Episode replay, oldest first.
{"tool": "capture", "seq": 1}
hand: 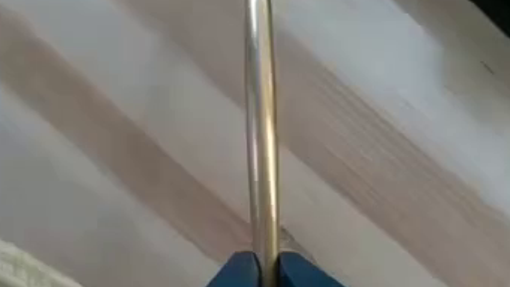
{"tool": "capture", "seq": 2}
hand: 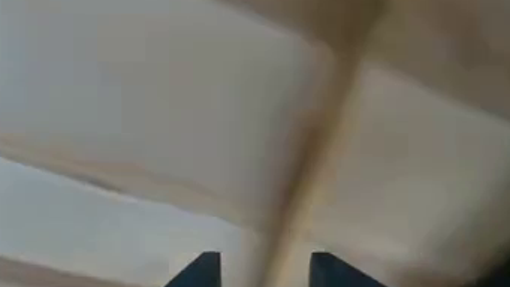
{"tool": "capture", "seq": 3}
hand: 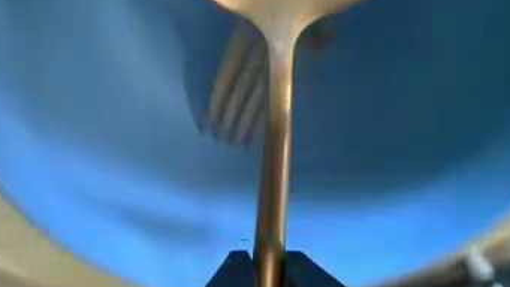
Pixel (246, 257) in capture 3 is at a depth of 100 millimeters.
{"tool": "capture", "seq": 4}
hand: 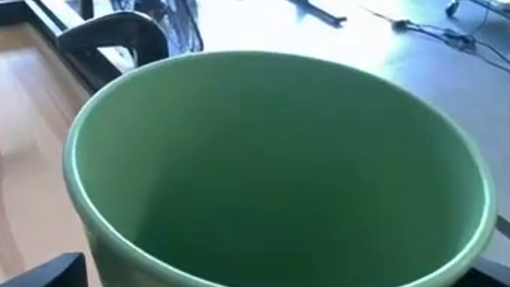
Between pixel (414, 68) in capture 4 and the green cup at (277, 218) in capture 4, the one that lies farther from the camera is pixel (414, 68) in capture 4.
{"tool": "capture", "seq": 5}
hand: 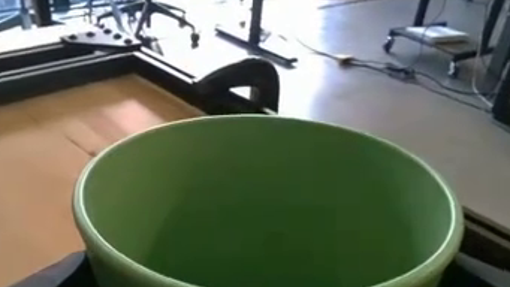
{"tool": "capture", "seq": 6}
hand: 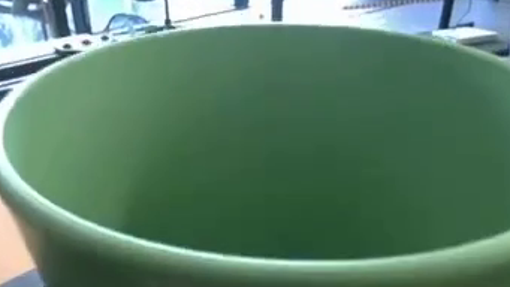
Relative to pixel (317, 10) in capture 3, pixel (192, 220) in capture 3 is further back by 57 millimeters.
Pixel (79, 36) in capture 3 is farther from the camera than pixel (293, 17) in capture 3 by 32 millimeters.
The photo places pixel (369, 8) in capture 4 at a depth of 3082 millimeters.
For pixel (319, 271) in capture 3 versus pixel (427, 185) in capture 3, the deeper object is pixel (427, 185) in capture 3.
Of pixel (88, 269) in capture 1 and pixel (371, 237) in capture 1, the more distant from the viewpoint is pixel (371, 237) in capture 1.
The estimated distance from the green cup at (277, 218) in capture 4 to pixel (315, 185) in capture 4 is 16 millimeters.
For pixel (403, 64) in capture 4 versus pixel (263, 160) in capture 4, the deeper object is pixel (403, 64) in capture 4.
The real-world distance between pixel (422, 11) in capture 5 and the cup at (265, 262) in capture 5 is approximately 3686 millimeters.
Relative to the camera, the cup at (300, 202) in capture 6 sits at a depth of 127 millimeters.
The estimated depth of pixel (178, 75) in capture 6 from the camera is 110 millimeters.
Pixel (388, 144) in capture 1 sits 176 millimeters from the camera.
